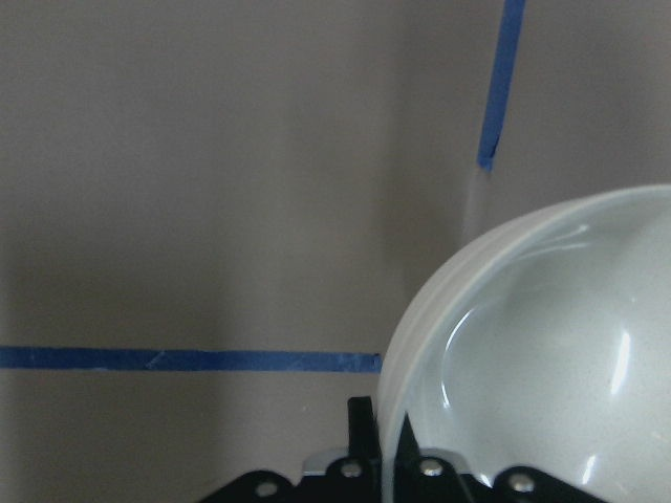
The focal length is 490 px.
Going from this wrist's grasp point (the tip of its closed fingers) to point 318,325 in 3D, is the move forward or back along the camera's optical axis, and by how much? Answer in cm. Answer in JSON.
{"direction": "forward", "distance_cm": 6.3}

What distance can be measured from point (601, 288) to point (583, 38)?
11.4 cm

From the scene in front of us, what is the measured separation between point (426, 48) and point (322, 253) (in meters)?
0.10

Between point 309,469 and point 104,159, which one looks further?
point 104,159

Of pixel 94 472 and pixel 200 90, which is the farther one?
pixel 94 472

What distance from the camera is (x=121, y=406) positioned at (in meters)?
0.21

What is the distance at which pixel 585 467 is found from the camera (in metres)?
0.21

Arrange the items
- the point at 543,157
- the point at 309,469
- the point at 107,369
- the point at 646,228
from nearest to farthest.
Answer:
the point at 309,469, the point at 646,228, the point at 107,369, the point at 543,157

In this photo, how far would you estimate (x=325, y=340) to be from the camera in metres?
0.23

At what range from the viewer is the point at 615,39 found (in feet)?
0.73

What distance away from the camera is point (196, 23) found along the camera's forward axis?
187 millimetres

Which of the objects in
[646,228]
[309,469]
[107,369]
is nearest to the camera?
[309,469]

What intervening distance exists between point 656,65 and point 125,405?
29.1 cm

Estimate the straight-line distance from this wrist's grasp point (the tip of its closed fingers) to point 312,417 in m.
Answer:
0.08

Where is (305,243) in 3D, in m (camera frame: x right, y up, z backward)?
(-0.014, 0.004, -0.214)

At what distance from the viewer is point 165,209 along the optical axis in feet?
0.65

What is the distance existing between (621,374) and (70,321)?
0.23 meters

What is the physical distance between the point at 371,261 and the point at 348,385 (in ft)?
0.20

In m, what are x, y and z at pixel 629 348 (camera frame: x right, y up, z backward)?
(0.121, -0.039, -0.202)

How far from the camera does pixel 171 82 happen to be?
0.19 meters

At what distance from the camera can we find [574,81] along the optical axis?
22.4cm

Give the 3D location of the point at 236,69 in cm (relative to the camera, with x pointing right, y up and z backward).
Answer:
(-4.0, 7.3, -19.3)

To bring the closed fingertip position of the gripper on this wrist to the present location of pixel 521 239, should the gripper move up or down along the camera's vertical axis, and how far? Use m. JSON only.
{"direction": "up", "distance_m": 0.062}

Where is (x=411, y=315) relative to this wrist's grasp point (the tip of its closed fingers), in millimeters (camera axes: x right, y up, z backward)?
(12, 36, -5)

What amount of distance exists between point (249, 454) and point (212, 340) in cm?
6.1

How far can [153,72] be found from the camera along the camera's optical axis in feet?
0.61
